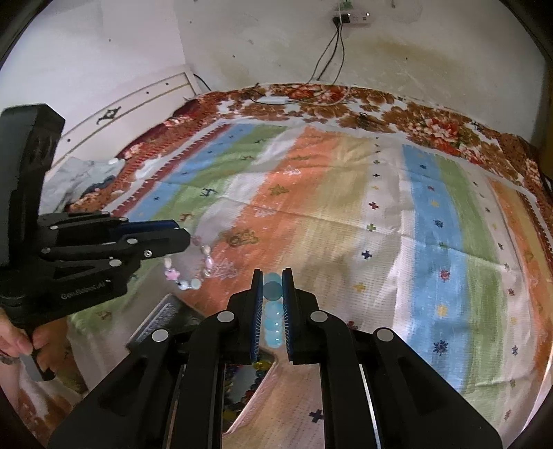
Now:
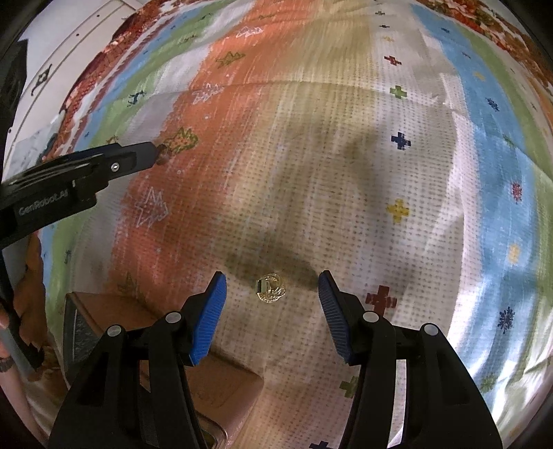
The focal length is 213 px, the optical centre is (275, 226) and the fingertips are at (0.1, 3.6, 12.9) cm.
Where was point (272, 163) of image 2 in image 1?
[300, 261]
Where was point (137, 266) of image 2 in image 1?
[208, 299]
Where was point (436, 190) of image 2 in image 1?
[381, 277]
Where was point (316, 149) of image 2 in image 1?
[322, 257]
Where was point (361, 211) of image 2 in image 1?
[341, 287]
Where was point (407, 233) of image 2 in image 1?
[363, 297]
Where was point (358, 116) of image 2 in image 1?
[346, 242]
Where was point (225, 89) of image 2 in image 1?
[276, 213]
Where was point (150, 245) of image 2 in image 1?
[220, 289]
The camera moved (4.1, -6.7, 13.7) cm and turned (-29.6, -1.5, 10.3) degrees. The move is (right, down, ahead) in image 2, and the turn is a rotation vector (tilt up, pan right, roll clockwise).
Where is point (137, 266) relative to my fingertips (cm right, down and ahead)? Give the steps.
Same point in image 1: (208, 299)
Lens distortion: too large to triangulate
Depth ≈ 15.4 cm
Right of the camera ≈ -11.9 cm
Down from the camera ≈ 3.4 cm
Offset = (right, down, depth) − fingertips = (-11.9, 3.4, 15.4) − (0.1, 3.6, 12.9) = (-12.0, -0.2, 2.5) cm
If I closed now, would that point be between the fingertips? no
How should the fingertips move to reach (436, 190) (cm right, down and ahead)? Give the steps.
Same point in image 1: (381, 277)
Lens distortion: too large to triangulate
Depth ≈ 11.6 cm
Right of the camera ≈ 11.2 cm
Down from the camera ≈ -2.5 cm
Offset = (right, down, depth) − fingertips = (11.2, -2.5, 11.6) − (0.1, 3.6, 12.9) = (11.1, -6.1, -1.3) cm
If I closed now, would that point be between the fingertips? no
